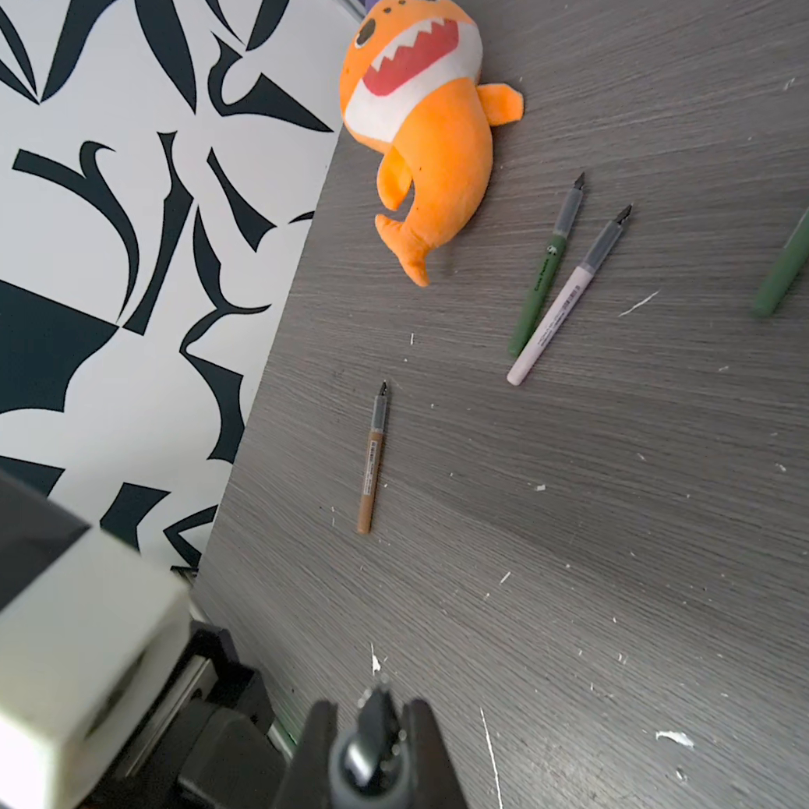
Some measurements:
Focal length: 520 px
In this image, is the brown pen near (x=372, y=458) less than 20 cm from the tips of the fingers? Answer: No.
For the shark, what's the left/right correction for the gripper? Answer: Maybe 4.7 cm to the right.
The green pen near (x=548, y=267) sits on which side of the fingers, left or right? Answer: I'm going with right.
How deep is the shark relative to the fingertips, in the gripper's pointing direction? Answer: The shark: 40.1 cm.
